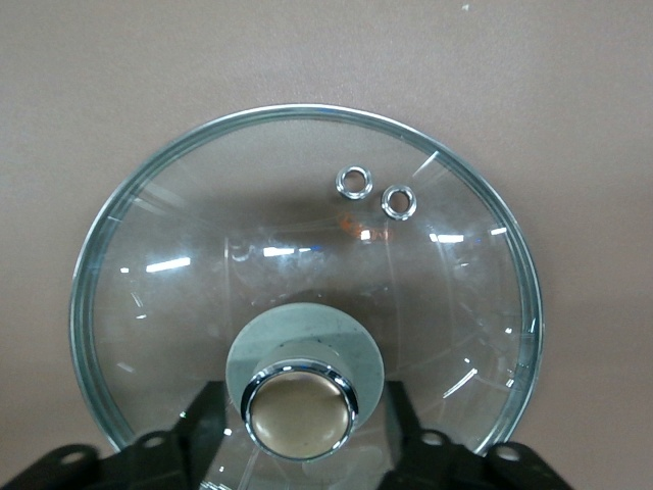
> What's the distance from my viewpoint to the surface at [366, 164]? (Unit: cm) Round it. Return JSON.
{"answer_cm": 19}
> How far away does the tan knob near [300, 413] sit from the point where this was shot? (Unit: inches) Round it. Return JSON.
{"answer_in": 6}
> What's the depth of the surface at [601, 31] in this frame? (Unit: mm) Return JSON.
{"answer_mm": 176}
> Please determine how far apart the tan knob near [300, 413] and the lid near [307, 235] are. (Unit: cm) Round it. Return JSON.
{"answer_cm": 8}
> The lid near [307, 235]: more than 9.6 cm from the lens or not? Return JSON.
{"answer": true}
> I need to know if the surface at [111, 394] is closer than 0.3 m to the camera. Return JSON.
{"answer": true}
